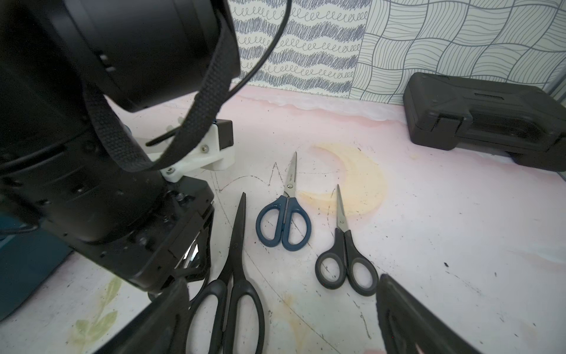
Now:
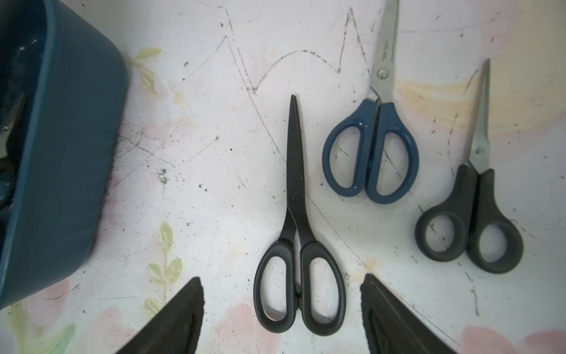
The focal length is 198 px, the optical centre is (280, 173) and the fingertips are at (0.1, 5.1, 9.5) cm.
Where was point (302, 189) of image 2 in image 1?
[241, 243]
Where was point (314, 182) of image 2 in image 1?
[250, 241]
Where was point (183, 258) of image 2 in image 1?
[120, 310]
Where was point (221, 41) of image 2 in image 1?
[205, 169]
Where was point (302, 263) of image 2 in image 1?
[232, 298]
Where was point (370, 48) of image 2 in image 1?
[285, 177]
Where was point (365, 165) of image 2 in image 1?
[280, 227]
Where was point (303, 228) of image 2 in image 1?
[237, 268]
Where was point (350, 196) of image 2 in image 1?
[272, 247]
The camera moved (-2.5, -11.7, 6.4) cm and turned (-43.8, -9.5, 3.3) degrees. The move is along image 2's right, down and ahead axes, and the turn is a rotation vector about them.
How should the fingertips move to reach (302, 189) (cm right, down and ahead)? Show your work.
Match in image 1: (241, 243)
Lens distortion: small
With the camera's turn undone = (241, 243) rotated by (43.8, 9.5, -3.3) degrees = (275, 85)
Disparity in y = 85 - 189 = -104 px
Pixels from centre = 85 - 173 = -88 px
Depth = (focal length × move down - pixels from centre × move ahead) / disparity = (198 × (-11.7) - (-88) × 6.4) / (-104) = (-2316.6 - (-563.2)) / (-104) = -1753.4 / (-104) = 16.9 cm
Right of the camera = (x - centre x) × depth / focal length = (302 - 280) × 16.9 / 198 = 1.9 cm
Down from the camera = (y - centre y) × depth / focal length = (189 - 173) × 16.9 / 198 = 1.4 cm
From the fingertips = (right, down, depth) - fingertips = (1.9, 1.4, 16.9) - (0.1, 5.1, 9.5) = (1.8, -3.7, 7.4) cm
Between the fingers? no
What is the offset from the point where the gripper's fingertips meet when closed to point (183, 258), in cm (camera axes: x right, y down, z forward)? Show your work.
Match in image 1: (120, 310)
Lens distortion: small
With the camera's turn undone = (120, 310) rotated by (43.8, 9.5, -3.3) degrees = (191, 143)
Disparity in y = 143 - 258 = -115 px
Pixels from centre = 143 - 173 = -30 px
Depth = (focal length × move down - pixels from centre × move ahead) / disparity = (198 × (-11.7) - (-30) × 6.4) / (-115) = (-2316.6 - (-192)) / (-115) = -2124.6 / (-115) = 18.5 cm
Right of the camera ≈ -9.1 cm
Down from the camera ≈ 7.4 cm
From the fingertips = (right, down, depth) - fingertips = (-9.1, 7.4, 18.5) - (0.1, 5.1, 9.5) = (-9.2, 2.3, 9.0) cm
Between the fingers? no
